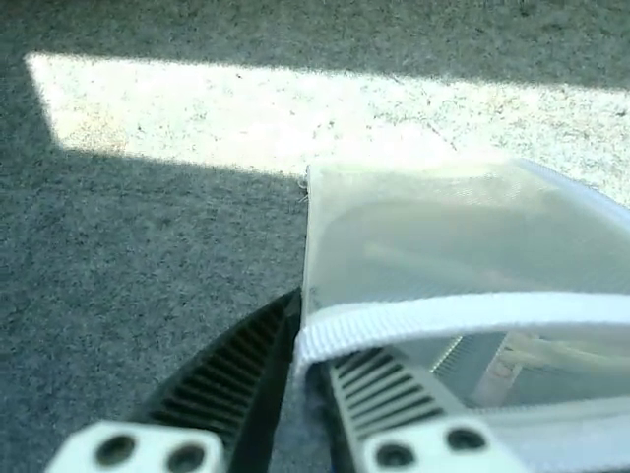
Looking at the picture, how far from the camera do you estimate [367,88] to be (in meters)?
0.293

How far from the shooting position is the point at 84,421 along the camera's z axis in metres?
0.260

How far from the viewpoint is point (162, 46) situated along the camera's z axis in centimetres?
30.5

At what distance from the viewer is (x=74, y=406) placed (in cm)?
26.2

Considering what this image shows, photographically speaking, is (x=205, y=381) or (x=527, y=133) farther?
(x=527, y=133)

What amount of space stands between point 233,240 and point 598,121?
9.48 inches

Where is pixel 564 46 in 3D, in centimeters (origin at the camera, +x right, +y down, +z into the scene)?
(16.2, -12.4, 29.0)

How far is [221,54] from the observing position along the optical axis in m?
0.302

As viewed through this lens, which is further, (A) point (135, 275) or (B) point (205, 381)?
(A) point (135, 275)

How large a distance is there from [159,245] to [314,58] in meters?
0.159

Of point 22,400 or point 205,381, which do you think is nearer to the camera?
point 205,381

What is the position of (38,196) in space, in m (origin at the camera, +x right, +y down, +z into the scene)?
(-0.178, -0.026, 0.288)

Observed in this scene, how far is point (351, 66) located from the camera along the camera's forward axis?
0.296 m

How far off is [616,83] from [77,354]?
376 mm

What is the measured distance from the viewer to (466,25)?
0.975ft

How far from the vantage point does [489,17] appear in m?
0.297

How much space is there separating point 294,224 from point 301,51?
0.118 m

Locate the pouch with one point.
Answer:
(442, 246)
